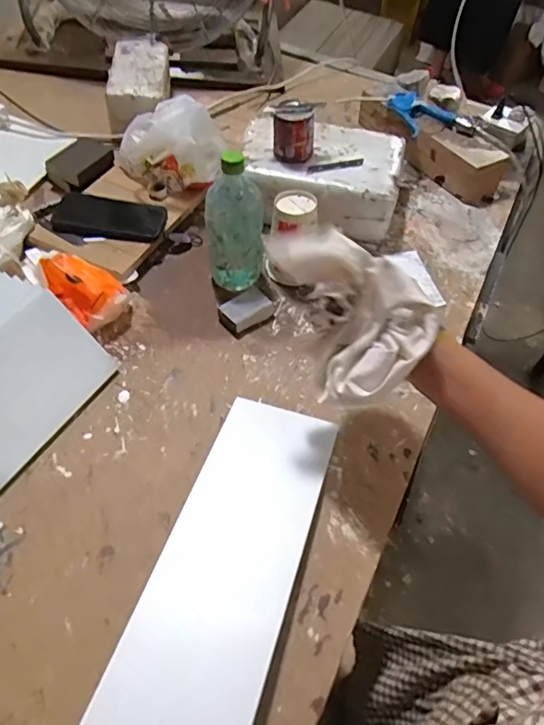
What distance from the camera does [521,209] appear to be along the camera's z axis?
0.975 metres

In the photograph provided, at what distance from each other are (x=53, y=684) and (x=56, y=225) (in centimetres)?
62.4

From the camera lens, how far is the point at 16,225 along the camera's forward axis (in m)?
0.804

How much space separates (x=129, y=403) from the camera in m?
0.677

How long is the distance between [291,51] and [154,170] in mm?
690

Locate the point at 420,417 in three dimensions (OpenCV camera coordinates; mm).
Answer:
(188, 70, 663)

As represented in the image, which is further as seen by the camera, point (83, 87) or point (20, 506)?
point (83, 87)

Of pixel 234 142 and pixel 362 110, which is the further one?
pixel 362 110

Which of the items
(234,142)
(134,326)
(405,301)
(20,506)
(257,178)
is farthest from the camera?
(234,142)

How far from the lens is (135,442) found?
641 millimetres

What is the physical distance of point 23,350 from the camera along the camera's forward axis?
64.8 centimetres

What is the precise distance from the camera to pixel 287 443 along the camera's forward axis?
24.53 inches

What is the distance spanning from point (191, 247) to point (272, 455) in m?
0.416

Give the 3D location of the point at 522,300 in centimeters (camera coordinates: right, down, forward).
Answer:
(92.6, -23.1, 193.4)

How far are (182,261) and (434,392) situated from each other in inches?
19.35

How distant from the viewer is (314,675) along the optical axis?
0.492 meters

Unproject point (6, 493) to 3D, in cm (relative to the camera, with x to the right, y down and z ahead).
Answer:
(-30.4, 15.0, 59.7)

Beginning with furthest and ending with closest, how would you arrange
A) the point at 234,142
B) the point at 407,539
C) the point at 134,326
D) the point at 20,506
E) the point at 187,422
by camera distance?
the point at 407,539
the point at 234,142
the point at 134,326
the point at 187,422
the point at 20,506

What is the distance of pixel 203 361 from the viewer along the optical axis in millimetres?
719

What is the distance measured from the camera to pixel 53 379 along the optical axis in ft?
2.170

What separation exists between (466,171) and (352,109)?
0.327 meters

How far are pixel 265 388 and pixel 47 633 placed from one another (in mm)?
360

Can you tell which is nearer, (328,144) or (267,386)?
(267,386)
